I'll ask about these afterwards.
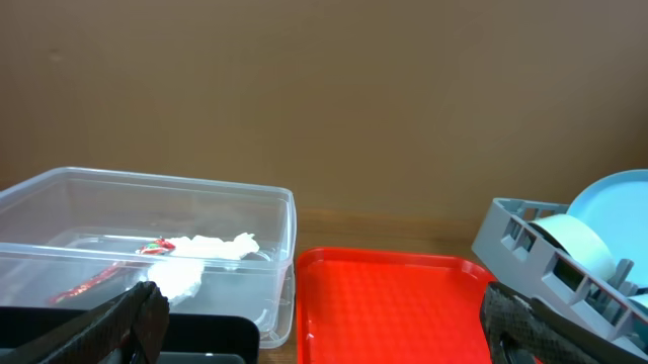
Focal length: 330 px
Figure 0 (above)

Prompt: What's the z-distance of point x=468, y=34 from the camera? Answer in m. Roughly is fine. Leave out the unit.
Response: 0.57

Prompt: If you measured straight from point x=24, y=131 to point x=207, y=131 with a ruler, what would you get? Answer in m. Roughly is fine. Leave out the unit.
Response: 0.30

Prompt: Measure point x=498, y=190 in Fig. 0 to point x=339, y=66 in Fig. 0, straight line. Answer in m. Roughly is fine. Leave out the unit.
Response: 0.43

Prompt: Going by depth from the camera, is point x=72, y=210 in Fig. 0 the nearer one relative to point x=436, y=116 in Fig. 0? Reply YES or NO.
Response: YES

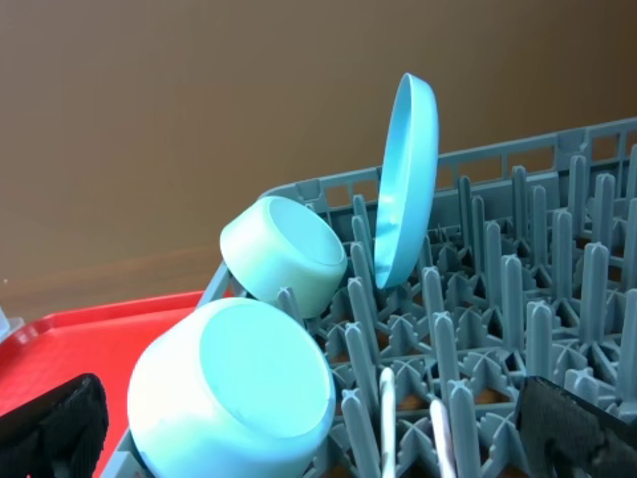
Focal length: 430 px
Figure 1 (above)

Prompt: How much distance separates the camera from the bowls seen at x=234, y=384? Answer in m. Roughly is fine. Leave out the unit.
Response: 0.21

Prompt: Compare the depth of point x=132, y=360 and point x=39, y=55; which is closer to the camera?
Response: point x=132, y=360

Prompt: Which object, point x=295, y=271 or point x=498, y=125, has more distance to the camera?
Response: point x=498, y=125

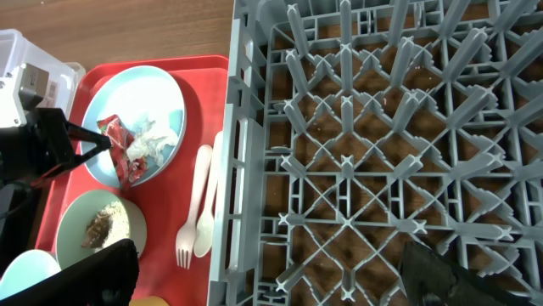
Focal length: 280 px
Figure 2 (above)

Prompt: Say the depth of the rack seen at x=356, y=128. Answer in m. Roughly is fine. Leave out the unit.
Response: 0.31

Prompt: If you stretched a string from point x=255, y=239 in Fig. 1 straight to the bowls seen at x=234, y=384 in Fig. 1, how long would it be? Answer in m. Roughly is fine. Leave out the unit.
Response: 0.15

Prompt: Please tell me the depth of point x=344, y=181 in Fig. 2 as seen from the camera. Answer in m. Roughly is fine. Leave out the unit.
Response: 0.30

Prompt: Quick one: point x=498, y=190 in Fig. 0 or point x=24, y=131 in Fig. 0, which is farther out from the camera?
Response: point x=498, y=190 in Fig. 0

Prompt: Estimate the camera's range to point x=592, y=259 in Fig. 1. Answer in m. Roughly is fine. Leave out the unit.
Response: 0.28

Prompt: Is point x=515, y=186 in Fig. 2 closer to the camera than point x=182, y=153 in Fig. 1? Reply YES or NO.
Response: YES

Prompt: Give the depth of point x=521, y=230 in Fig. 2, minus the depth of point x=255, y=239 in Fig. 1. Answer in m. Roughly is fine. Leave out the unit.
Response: -0.10

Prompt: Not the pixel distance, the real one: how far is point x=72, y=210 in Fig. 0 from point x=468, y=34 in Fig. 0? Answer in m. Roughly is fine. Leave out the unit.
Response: 0.68

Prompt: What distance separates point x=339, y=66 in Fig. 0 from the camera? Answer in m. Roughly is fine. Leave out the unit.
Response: 0.57

